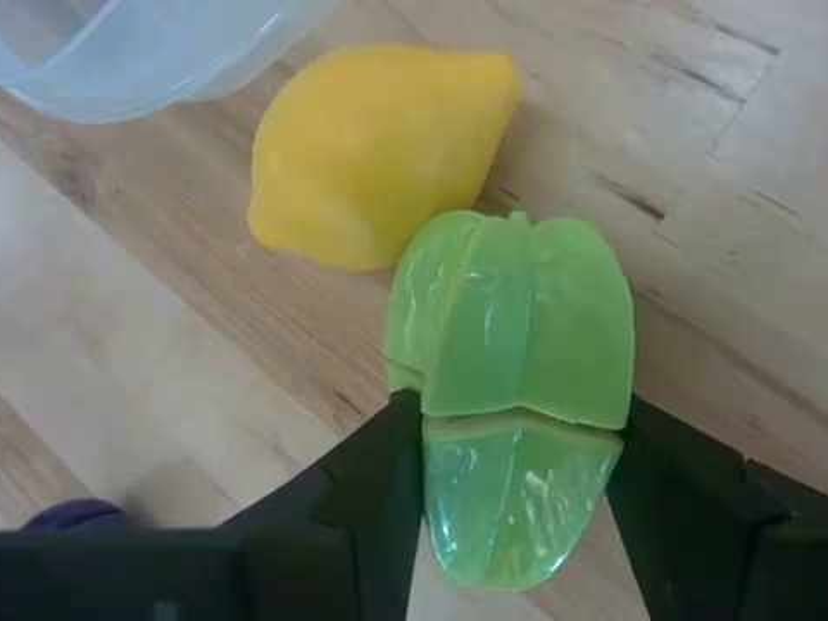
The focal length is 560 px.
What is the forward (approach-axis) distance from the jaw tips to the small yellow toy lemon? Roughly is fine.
10 millimetres
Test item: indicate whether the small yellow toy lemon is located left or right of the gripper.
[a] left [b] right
[a] left
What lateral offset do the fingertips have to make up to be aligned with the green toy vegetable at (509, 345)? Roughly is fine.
left by 3 millimetres
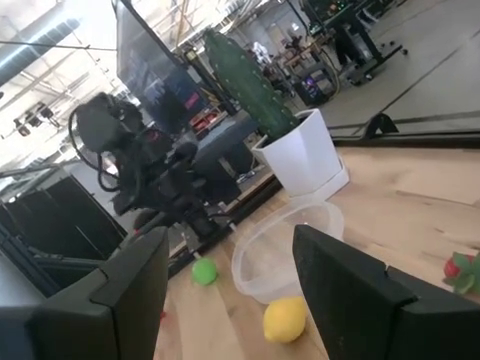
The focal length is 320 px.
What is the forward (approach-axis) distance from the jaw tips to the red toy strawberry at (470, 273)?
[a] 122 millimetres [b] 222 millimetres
[a] 122 millimetres
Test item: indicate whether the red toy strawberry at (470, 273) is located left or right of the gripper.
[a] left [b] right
[b] right
